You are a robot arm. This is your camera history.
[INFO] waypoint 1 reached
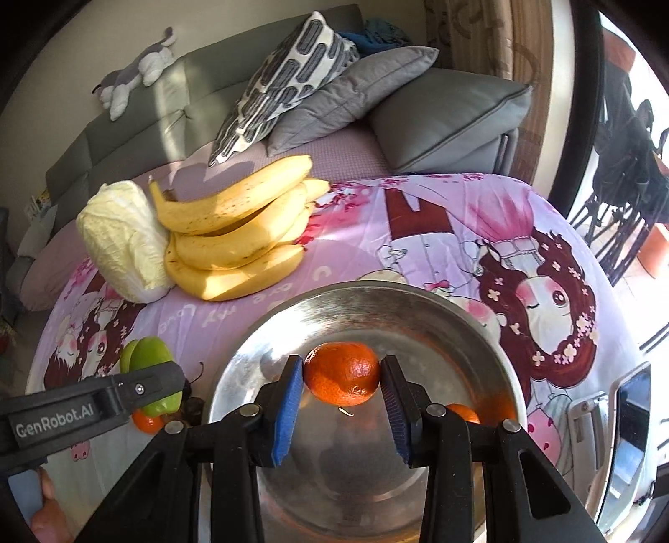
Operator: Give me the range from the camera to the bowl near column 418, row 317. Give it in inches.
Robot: about 8.2 in
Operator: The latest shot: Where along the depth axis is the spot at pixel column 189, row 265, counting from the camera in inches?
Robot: about 9.7 in
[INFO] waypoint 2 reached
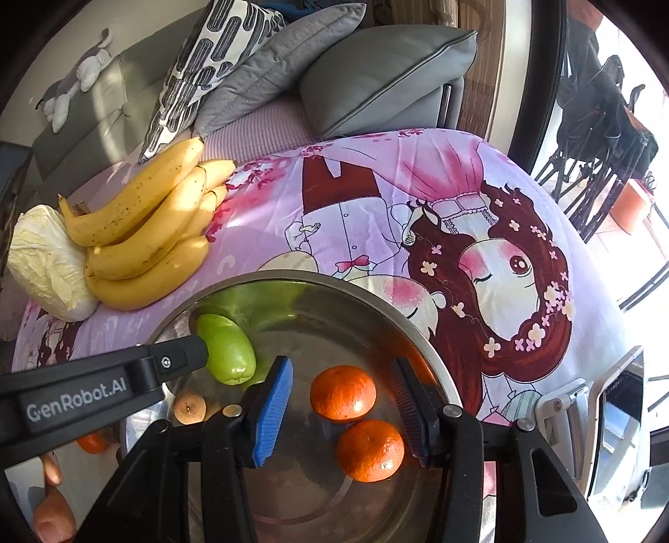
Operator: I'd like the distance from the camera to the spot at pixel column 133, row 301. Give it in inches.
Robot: about 8.0 in
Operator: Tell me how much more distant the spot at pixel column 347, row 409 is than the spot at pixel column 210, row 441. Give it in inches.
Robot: about 2.6 in
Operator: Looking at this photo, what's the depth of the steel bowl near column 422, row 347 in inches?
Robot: about 5.4 in
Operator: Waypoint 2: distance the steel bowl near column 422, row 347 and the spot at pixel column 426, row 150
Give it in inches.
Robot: about 10.5 in
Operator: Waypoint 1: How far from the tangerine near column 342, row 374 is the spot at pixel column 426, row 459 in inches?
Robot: about 2.1 in
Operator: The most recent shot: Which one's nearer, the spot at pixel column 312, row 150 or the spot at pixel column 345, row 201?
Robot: the spot at pixel column 345, row 201
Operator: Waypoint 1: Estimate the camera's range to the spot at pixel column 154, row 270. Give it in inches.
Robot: about 8.5 in
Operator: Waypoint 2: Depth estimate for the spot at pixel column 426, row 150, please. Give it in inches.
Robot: about 11.0 in
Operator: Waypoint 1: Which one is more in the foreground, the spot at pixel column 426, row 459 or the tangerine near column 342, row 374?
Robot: the spot at pixel column 426, row 459
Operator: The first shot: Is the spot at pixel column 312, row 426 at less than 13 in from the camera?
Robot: yes
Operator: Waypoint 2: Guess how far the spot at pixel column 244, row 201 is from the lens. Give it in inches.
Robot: about 10.7 in
